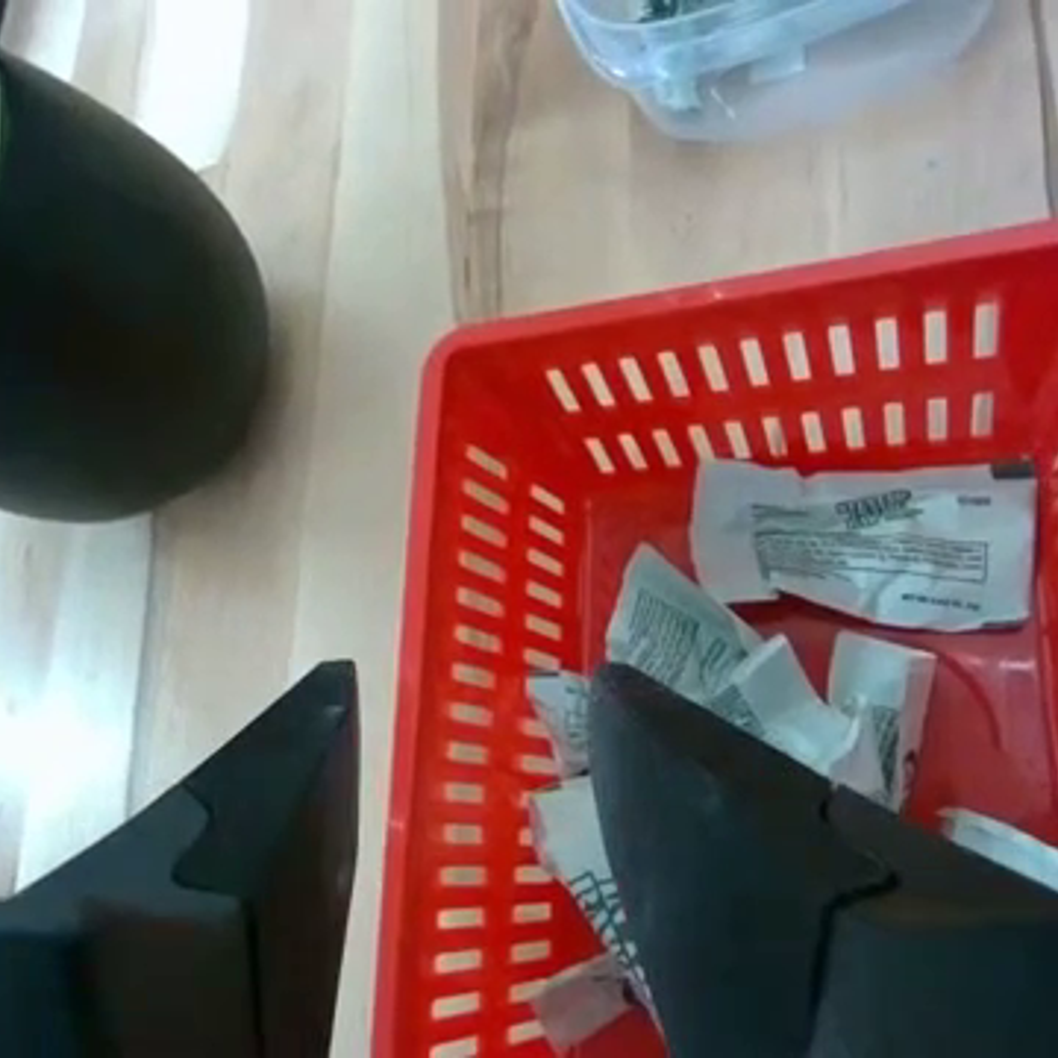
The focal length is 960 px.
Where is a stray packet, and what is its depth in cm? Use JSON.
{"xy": [900, 545], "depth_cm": 17.5}
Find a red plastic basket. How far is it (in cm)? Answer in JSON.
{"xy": [985, 348], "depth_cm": 15.6}
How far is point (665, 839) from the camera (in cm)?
8.4
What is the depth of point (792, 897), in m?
0.06
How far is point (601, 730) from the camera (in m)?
0.10
